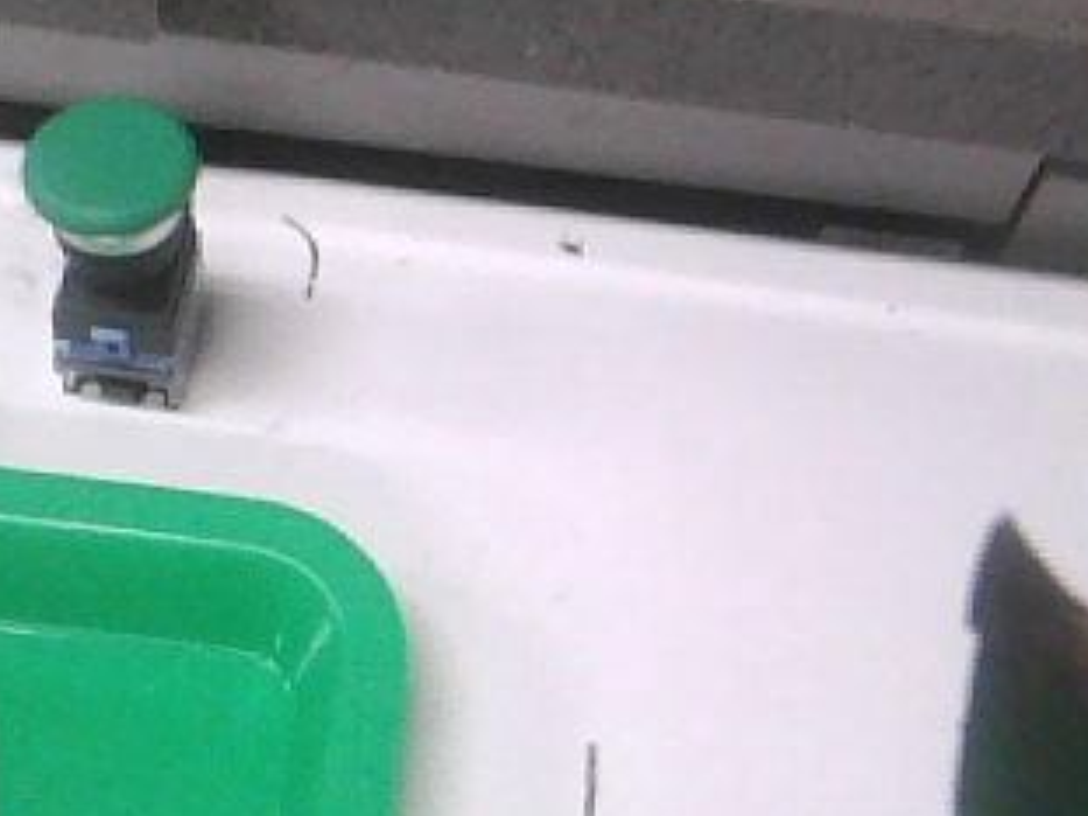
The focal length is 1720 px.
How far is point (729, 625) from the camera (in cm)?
39.8
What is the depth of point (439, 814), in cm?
36.7
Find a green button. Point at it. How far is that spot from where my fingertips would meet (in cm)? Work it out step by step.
Where the fingertips would meet: pixel (466, 730), depth ~ 11.7 cm
Green button: pixel (110, 166), depth ~ 37.2 cm
Forward = object depth - fingertip depth = 37.2 - 11.7 = 25.5 cm
Right of the fingertips ~ -7.1 cm
Down from the fingertips ~ -5.2 cm
Distance = sqrt(forward**2 + right**2 + down**2) = sqrt(25.5**2 + (-7.1)**2 + (-5.2)**2) = 27.0 cm
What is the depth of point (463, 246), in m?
0.460
